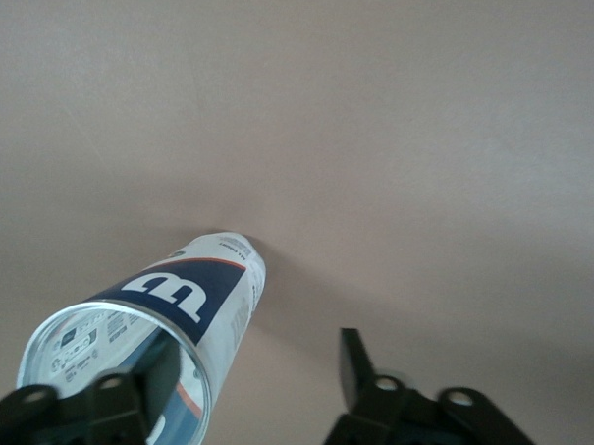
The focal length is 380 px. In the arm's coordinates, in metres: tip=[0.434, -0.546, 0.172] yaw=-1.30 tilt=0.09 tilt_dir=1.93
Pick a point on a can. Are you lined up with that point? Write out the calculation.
Can: at (197, 294)
Where the gripper would land: (288, 264)
Gap right in the image: about -0.028 m
Gap up in the image: about 0.025 m (measured parallel to the ground, though from here the point appears below the landing spot)
Image right, in the arm's axes = (cos(yaw), sin(yaw)) = (cos(-1.30), sin(-1.30)) = (0.267, -0.964)
Image up, in the arm's axes = (-sin(yaw), cos(yaw)) = (0.964, 0.267)
Move = gap right * image right + gap up * image up = -0.028 * (0.267, -0.964) + 0.025 * (0.964, 0.267) = (0.017, 0.034) m
Target = tip + move = (0.434, -0.546) + (0.017, 0.034) = (0.451, -0.512) m
Distance to move = sqrt(0.017^2 + 0.034^2) = 0.038 m
Lined up (within 0.02 m)? 0.038 >= 0.02, so no
